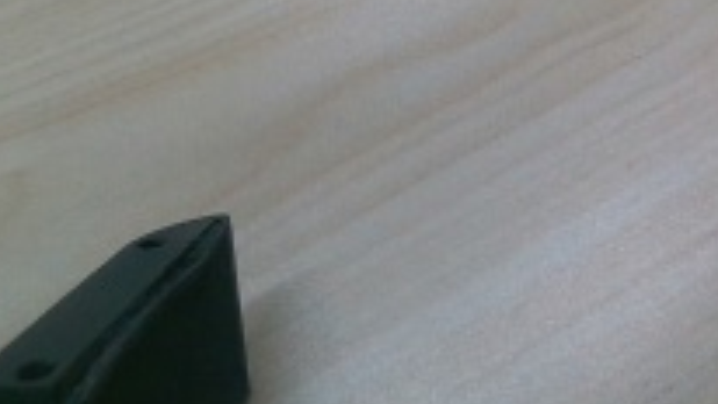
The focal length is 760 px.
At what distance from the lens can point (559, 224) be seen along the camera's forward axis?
0.110 metres

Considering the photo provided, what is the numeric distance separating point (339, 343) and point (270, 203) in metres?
0.025

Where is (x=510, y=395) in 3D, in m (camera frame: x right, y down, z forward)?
(0.020, 0.026, 0.100)

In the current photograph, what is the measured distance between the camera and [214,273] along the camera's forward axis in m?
0.086

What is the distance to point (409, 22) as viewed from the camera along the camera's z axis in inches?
5.22

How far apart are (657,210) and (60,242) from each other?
90 millimetres

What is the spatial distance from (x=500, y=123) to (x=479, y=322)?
0.034m

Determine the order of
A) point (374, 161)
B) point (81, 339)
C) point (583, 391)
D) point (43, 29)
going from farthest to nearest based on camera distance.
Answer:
point (43, 29) → point (374, 161) → point (583, 391) → point (81, 339)

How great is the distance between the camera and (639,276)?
0.105m

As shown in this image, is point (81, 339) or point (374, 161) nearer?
point (81, 339)

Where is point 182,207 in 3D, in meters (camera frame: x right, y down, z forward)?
(-0.026, 0.001, 0.121)

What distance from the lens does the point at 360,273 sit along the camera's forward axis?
0.111m

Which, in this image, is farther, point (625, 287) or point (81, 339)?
point (625, 287)

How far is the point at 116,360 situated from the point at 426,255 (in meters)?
0.053

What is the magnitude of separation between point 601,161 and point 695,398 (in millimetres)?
38

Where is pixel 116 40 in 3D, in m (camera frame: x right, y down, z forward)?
(-0.041, -0.028, 0.139)

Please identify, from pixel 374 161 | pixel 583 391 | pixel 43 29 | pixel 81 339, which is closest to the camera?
pixel 81 339

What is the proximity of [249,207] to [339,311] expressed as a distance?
23 millimetres

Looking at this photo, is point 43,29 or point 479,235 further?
point 43,29

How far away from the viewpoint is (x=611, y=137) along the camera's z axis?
11.6cm

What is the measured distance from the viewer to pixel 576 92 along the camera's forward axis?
0.121 metres

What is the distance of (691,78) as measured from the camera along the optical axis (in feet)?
0.392

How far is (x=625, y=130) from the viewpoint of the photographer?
116mm
